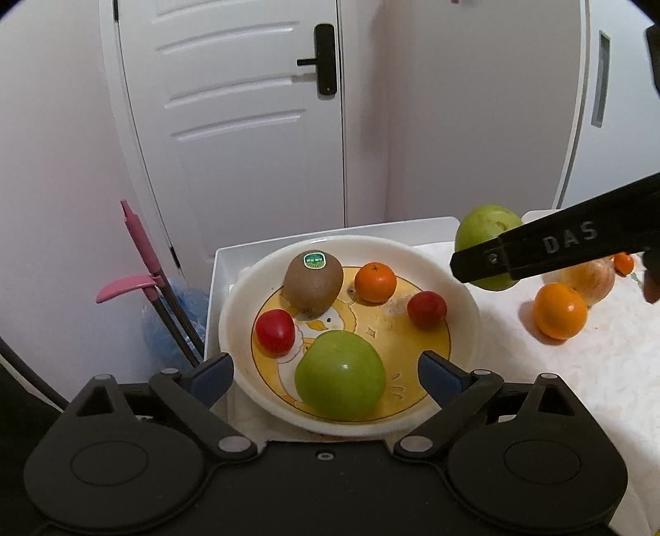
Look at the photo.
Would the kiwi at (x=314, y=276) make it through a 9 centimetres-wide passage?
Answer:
yes
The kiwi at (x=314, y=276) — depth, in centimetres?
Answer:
It's about 25.5 centimetres away.
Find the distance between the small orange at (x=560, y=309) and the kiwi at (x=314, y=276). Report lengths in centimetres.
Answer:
Somewhere around 22.2 centimetres.
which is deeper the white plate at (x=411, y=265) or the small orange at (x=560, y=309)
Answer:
The white plate, it's more distant.
